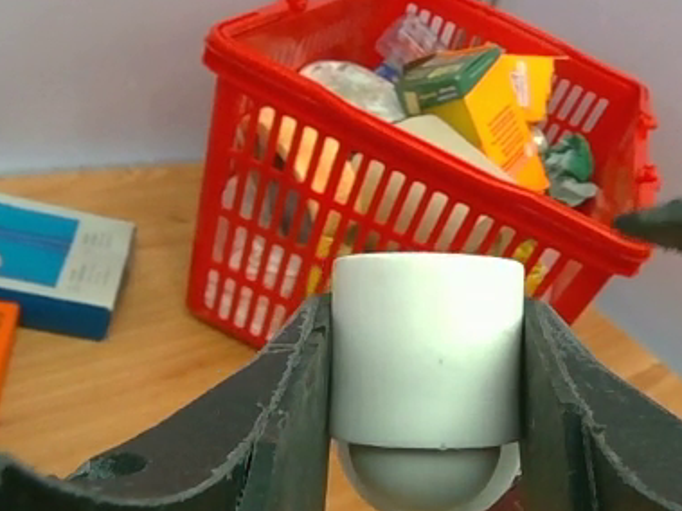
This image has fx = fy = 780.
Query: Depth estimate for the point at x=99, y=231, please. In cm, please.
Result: Around 64.4 cm
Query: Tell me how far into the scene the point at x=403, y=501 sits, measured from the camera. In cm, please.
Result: Around 12.9 cm
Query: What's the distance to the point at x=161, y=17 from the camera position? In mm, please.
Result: Around 747 mm
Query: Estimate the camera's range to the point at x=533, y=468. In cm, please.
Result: Around 11.7 cm
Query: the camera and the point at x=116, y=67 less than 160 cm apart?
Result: Yep
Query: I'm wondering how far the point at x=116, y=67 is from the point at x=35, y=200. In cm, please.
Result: Around 14.8 cm
